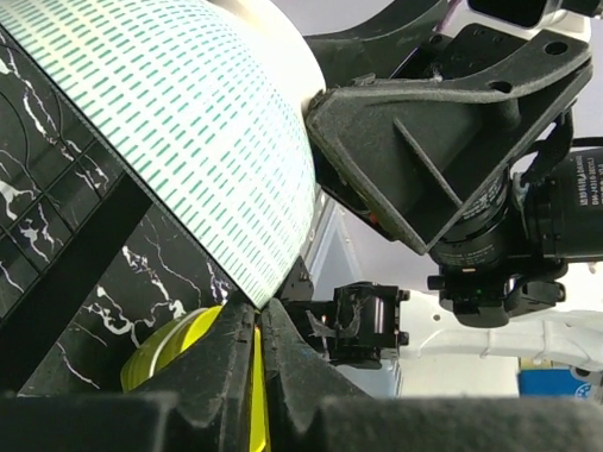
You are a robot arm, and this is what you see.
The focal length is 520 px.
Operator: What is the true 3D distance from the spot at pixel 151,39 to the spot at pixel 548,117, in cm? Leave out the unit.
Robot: 16.2
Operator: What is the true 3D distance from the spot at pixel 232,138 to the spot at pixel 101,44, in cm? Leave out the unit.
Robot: 3.1
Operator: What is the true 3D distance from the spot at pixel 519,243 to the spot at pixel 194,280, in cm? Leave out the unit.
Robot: 27.6
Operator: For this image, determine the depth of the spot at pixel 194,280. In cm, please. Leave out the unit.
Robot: 46.6
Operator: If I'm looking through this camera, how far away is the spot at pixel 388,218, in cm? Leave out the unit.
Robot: 19.0
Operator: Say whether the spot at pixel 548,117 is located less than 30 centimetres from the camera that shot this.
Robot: Yes.
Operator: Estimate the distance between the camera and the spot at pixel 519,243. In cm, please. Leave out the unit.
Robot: 31.5
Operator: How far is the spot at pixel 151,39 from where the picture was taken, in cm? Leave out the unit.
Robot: 10.3
